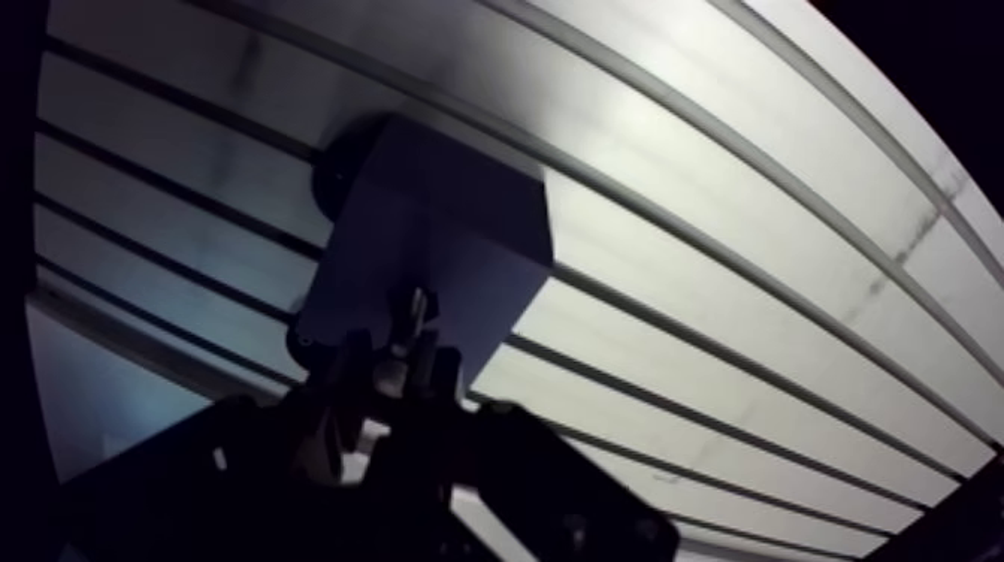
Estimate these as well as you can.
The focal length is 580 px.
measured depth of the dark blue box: 187 mm
